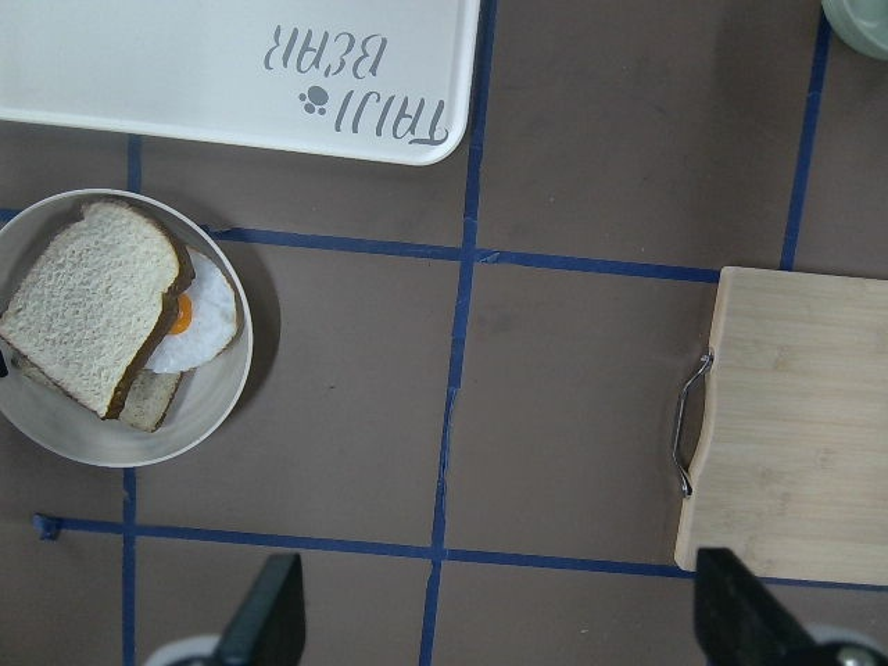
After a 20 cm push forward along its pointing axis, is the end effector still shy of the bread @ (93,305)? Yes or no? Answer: Yes
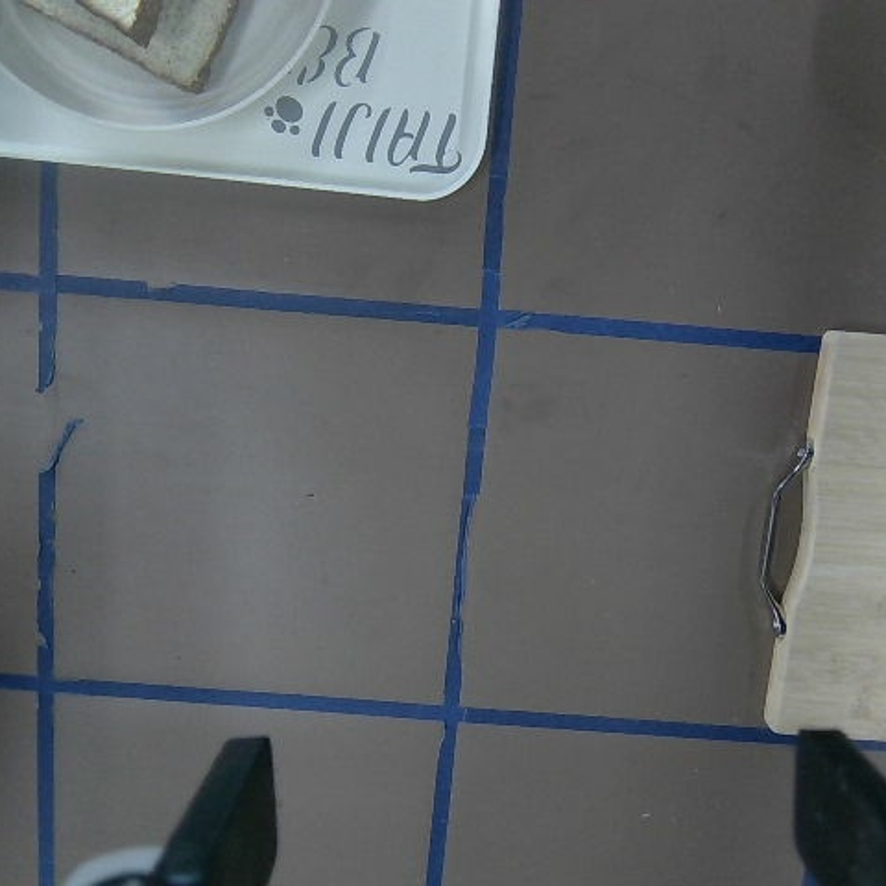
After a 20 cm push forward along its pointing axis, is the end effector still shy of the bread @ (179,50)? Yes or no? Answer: Yes
